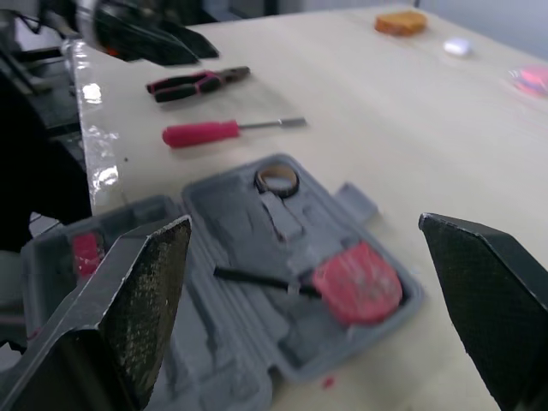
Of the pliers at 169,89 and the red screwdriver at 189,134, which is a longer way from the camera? the pliers
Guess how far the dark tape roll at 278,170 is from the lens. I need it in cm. about 34.1 cm
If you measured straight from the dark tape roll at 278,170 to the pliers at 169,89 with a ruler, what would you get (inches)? about 8.8 in
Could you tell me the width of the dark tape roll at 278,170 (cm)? about 4.3 cm
